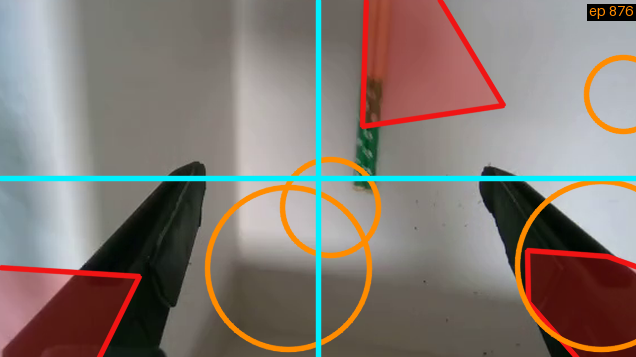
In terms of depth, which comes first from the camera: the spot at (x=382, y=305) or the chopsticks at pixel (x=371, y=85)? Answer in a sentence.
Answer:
Between the chopsticks at pixel (x=371, y=85) and the spot at (x=382, y=305), the nearer to the camera turns out to be the chopsticks at pixel (x=371, y=85).
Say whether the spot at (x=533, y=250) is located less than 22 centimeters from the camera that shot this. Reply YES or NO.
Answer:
YES
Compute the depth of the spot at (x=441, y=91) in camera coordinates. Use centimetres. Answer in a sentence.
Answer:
As far as I can tell, the spot at (x=441, y=91) is 23.5 centimeters from the camera.
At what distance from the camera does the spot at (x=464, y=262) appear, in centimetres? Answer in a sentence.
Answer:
The range from the camera to the spot at (x=464, y=262) is 25.6 centimeters.
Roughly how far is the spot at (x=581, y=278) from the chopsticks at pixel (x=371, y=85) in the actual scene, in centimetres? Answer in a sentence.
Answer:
The distance of the spot at (x=581, y=278) from the chopsticks at pixel (x=371, y=85) is about 17.8 centimeters.
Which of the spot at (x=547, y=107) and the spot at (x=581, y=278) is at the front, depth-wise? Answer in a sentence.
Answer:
Comparing how far the spot at (x=547, y=107) and the spot at (x=581, y=278) are from the camera, the nearer is the spot at (x=581, y=278).
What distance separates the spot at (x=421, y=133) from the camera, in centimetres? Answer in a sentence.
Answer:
Along the camera's viewing axis, the spot at (x=421, y=133) is 24.4 centimeters out.
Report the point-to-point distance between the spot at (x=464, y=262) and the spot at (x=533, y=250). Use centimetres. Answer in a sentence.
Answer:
The direct distance between the spot at (x=464, y=262) and the spot at (x=533, y=250) works out to 16.9 centimeters.
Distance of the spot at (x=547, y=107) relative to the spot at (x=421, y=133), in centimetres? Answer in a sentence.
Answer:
Taking depth into account, the spot at (x=421, y=133) and the spot at (x=547, y=107) are 7.5 centimeters apart.
